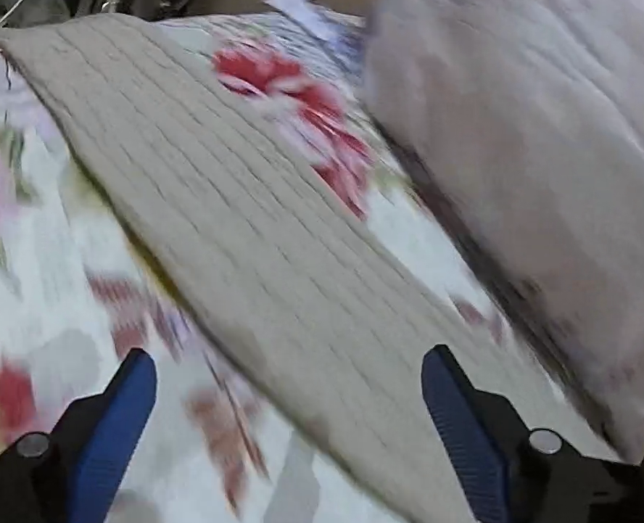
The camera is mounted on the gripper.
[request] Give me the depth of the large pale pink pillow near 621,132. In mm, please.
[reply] ~185 millimeters.
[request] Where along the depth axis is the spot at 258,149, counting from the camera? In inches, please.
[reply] ~8.3 inches.
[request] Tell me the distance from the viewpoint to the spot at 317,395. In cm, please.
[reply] ~17.7 centimeters.
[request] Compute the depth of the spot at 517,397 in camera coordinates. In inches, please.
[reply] ~9.6 inches.
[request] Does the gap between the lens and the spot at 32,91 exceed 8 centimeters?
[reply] Yep.
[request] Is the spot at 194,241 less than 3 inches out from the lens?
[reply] Nope.
